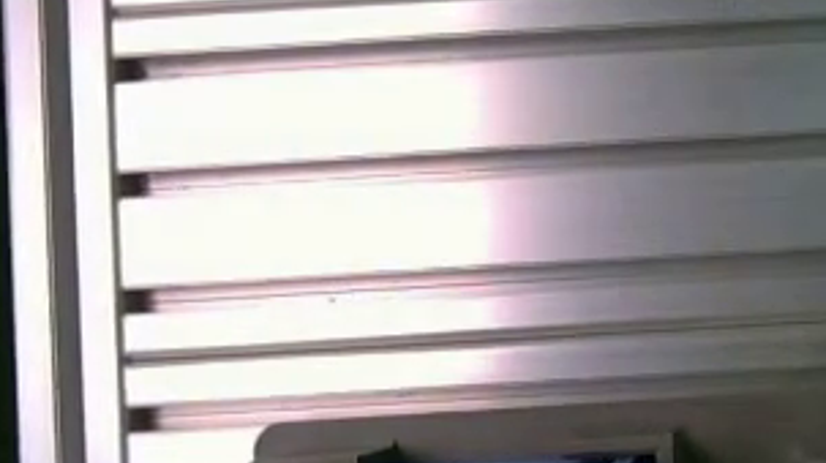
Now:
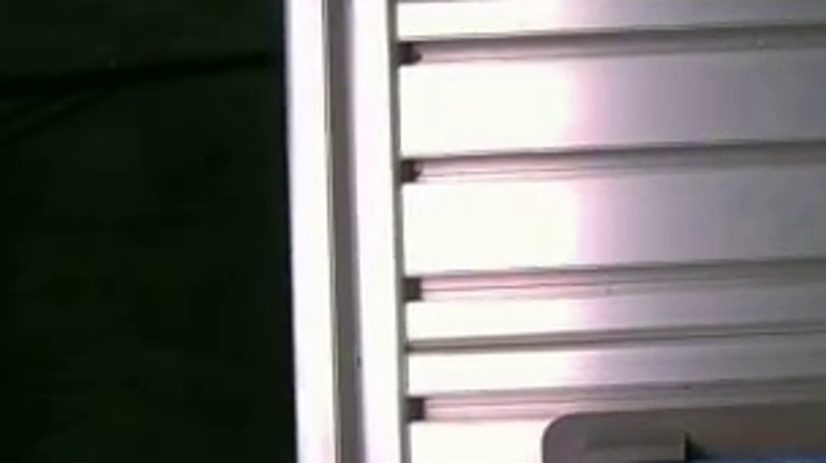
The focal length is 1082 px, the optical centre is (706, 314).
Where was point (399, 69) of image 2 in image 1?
[116, 85]
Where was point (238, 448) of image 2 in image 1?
hidden
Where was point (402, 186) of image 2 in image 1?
[119, 200]
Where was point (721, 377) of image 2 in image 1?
[434, 383]
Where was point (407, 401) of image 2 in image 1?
[128, 412]
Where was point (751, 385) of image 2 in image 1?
[463, 391]
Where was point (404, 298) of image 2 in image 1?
[123, 310]
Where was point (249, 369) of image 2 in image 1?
hidden
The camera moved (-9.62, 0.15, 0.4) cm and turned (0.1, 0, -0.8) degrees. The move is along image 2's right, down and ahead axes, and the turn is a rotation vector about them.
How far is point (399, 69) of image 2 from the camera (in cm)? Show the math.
Same point in image 1: (116, 85)
Lens distortion: small
Without the rotation = (116, 85) rotated by (-0.1, 0, 0.8) degrees = (119, 79)
Disparity in x = 119 - 399 = -280 px
Pixels from centre = 119 - 706 = -587 px
Depth = (focal length * move right - pixels from centre * move ahead) / disparity = (1082 * (-9.62) - (-587) * 0.4) / (-280) = (-10408.84 - (-234.8)) / (-280) = -10174.04 / (-280) = 36.3 cm
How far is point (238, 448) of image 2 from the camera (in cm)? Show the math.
Same point in image 1: hidden, so can't triangulate
Estimated depth: about 115.2 cm
